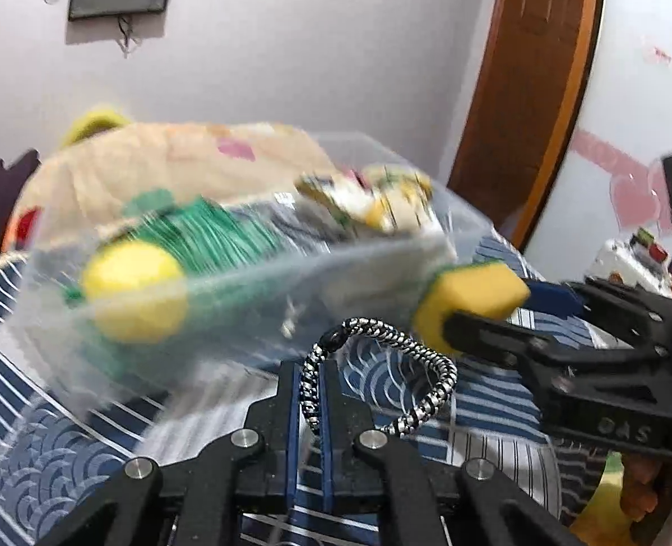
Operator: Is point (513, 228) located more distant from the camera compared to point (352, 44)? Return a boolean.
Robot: True
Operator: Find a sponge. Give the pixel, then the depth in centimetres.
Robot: (473, 304), 15.2 cm
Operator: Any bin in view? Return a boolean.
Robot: True
